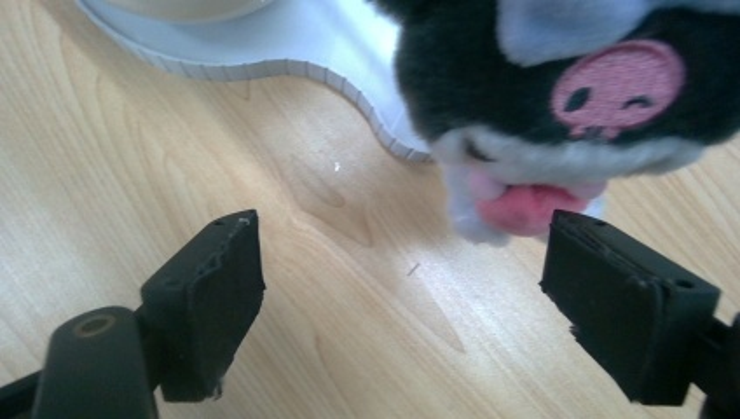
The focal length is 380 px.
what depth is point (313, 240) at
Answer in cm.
about 19.2 cm

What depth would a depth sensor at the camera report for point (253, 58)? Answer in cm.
about 18.8 cm

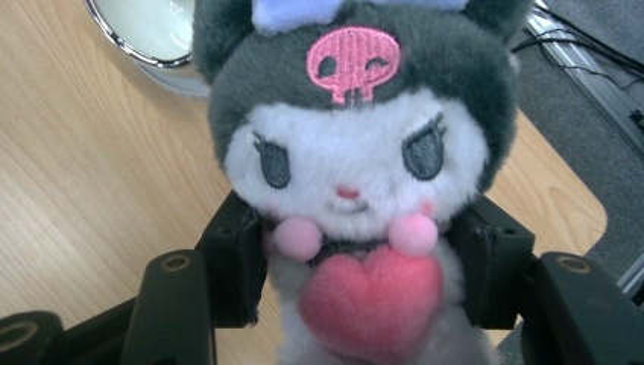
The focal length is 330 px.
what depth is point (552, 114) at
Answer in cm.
about 96.7 cm

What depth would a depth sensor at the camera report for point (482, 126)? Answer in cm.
about 6.9 cm

